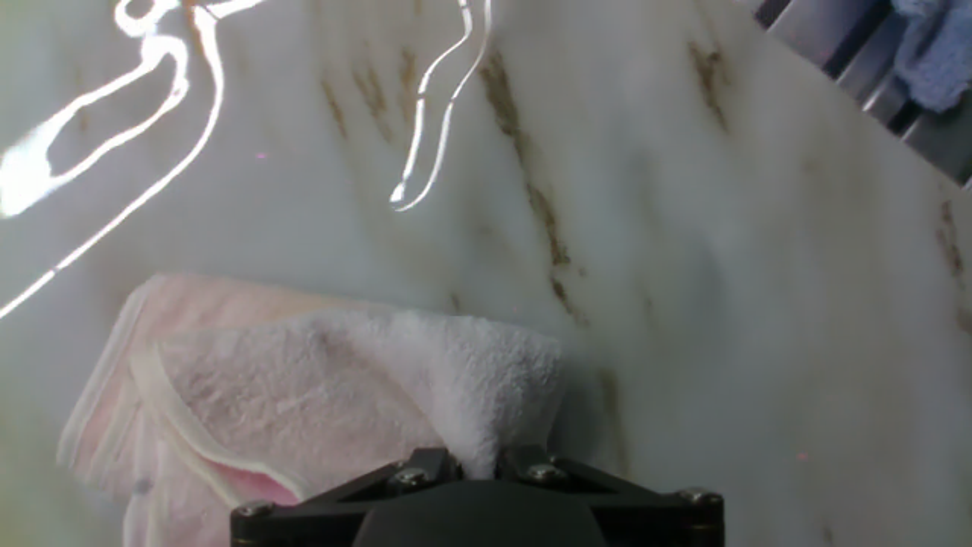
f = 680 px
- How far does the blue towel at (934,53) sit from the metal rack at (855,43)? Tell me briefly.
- 3.3 centimetres or so.
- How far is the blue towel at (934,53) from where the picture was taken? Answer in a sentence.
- I'd say 30.8 centimetres.
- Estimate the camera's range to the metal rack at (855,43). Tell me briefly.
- Estimated at 31.9 centimetres.
